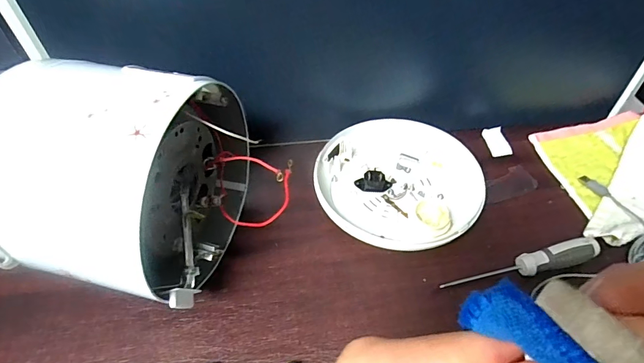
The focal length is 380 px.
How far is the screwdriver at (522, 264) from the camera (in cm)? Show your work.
Opposite edges: (438, 286), (600, 245)
Physical size across the view ≈ 17.9 cm
Size in the image = √((600 − 438)² + (286 − 245)²) = 167 px
Depth = focal length × physical size ÷ size in the image = 380 × 17.9 ÷ 167 = 40.7 cm
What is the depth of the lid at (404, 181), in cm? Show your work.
Opposite edges: (313, 185), (485, 185)
Physical size across the view ≈ 22.0 cm
Size in the image = 485 − 313 = 172 px
Depth = focal length × physical size ÷ size in the image = 380 × 22.0 ÷ 172 = 48.6 cm
